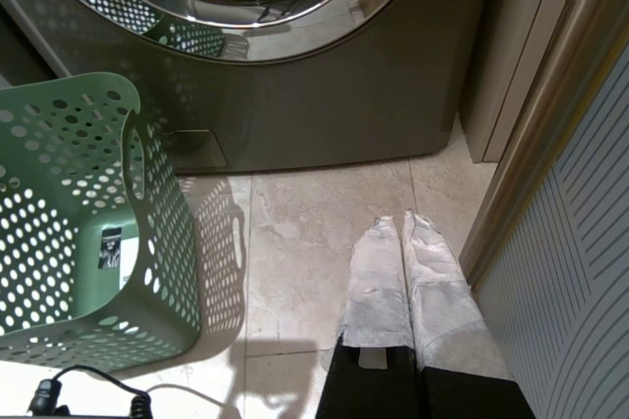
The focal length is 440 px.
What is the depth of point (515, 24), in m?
0.664
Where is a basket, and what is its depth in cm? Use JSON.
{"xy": [27, 226], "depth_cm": 71.3}
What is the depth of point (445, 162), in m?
0.939
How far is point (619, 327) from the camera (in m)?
0.310
